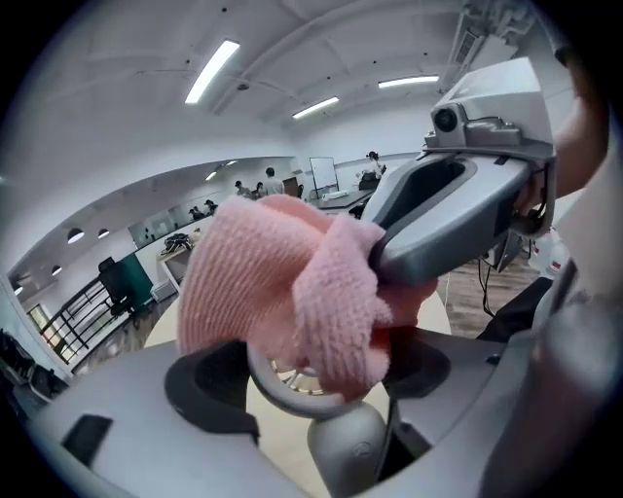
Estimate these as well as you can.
1. What's the depth to the point at 197,174 in feet? Leave out the unit.
17.0
2. What's the depth to the point at 310,127 in feet? Leave out the unit.
12.9
3. What's the depth to the point at 235,160 in feet? Leave out the unit.
10.3
4. What's the depth to the point at 259,130 in feet? Leave out the unit.
11.2
5. What's the depth to the point at 307,155 in feet? Leave out the unit.
14.8
6. What's the depth to the point at 260,163 in feet? Leave out the unit.
15.8
7. What's the distance from my viewpoint to the point at 397,131 in feet? Leave out the unit.
9.7
